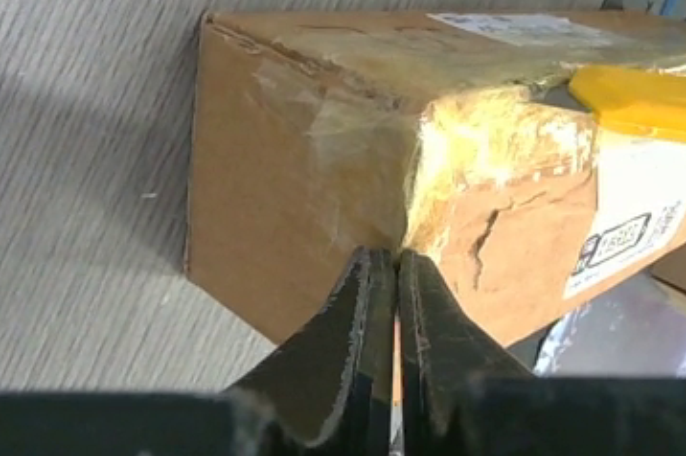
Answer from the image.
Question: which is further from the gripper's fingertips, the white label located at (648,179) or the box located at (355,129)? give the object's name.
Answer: white label

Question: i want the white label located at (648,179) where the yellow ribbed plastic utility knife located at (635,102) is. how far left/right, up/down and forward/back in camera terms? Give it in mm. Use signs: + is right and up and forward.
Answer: [-21, 17, -57]

